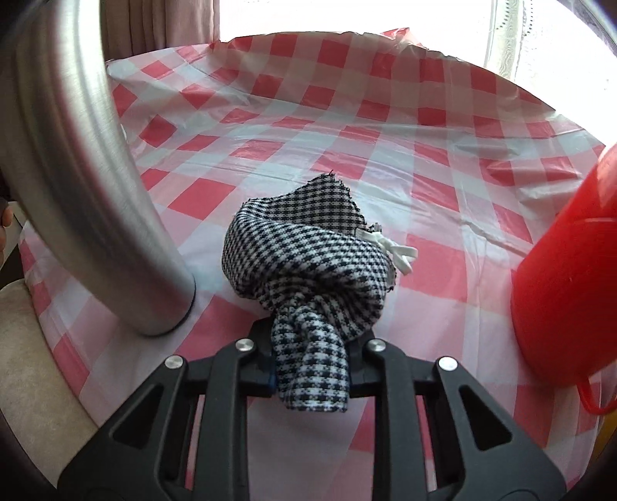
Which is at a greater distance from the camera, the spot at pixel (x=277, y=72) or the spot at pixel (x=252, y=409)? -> spot at pixel (x=277, y=72)
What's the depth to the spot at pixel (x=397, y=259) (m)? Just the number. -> 0.118
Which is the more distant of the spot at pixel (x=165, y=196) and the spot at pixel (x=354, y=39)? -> spot at pixel (x=354, y=39)
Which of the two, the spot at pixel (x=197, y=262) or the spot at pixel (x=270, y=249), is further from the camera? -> spot at pixel (x=197, y=262)
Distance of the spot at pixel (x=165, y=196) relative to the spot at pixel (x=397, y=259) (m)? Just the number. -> 0.234
